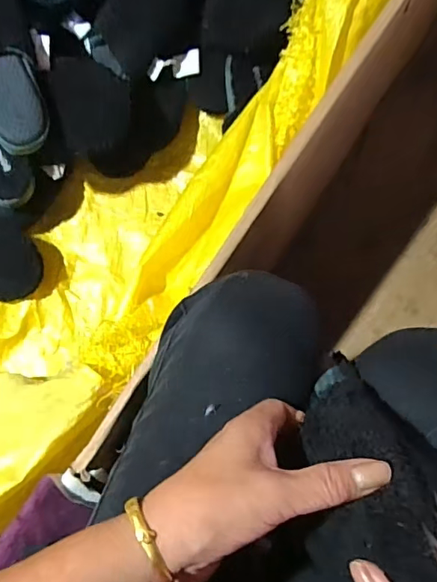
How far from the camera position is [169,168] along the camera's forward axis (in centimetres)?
79.8

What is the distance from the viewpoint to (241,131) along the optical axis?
25.03 inches

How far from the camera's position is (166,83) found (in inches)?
28.43

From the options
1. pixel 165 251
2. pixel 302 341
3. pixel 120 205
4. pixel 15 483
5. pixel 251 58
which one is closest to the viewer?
pixel 302 341

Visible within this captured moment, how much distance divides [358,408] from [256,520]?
0.302 ft

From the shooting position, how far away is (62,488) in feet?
1.446

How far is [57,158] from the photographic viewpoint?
0.744m

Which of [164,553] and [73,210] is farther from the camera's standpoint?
[73,210]

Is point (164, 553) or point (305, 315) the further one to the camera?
point (305, 315)

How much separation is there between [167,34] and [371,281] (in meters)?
0.422

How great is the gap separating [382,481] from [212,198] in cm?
44.5

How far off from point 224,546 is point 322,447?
0.282 feet

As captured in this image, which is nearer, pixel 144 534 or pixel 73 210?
pixel 144 534

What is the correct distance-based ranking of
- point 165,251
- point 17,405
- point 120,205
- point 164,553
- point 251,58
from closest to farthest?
point 164,553, point 17,405, point 165,251, point 251,58, point 120,205

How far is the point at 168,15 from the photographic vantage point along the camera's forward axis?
685 millimetres

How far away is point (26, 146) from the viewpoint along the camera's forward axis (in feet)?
2.074

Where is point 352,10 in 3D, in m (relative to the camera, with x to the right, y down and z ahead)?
(0.126, -0.267, 0.561)

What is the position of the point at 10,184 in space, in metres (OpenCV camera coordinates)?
(-0.286, -0.141, 0.693)

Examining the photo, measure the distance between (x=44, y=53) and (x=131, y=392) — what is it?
17.26 inches

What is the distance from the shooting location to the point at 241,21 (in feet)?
2.226

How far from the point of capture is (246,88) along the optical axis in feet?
2.331

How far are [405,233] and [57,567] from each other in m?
0.676

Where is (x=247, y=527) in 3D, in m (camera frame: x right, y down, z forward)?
(0.013, 0.111, 0.221)
